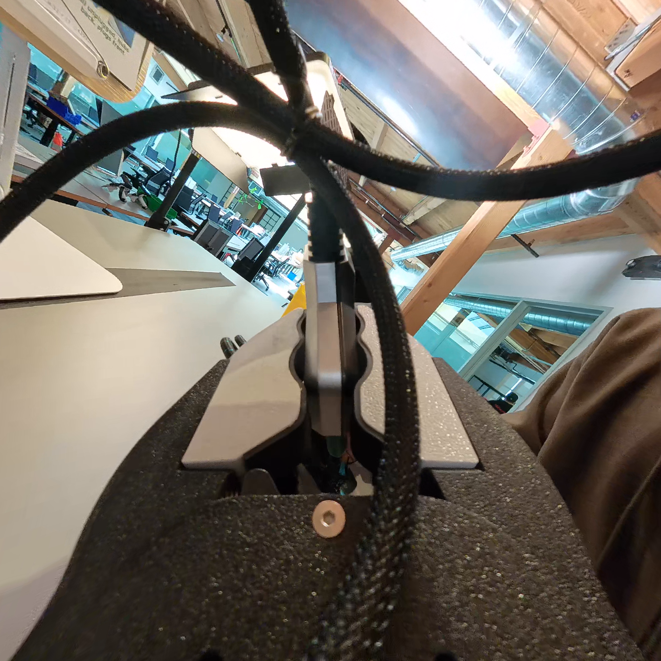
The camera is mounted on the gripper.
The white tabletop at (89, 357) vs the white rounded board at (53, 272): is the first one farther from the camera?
no
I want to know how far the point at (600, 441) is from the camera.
11.3 inches
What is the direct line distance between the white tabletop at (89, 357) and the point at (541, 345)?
218.3 inches
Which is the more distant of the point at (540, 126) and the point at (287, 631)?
the point at (540, 126)
